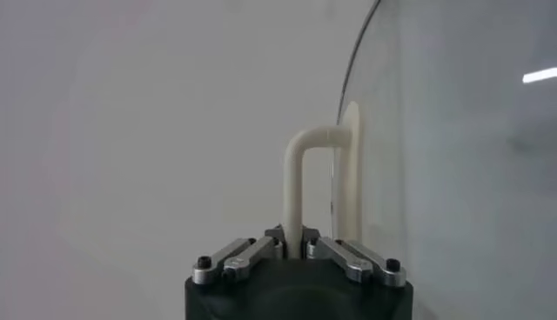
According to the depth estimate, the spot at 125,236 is 0.57 m from the camera.
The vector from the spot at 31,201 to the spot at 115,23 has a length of 0.39 m.
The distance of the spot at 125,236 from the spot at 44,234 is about 0.16 m.
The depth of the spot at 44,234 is 0.57 m.
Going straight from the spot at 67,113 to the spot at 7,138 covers 0.13 m.
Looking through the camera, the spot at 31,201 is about 0.57 m away.
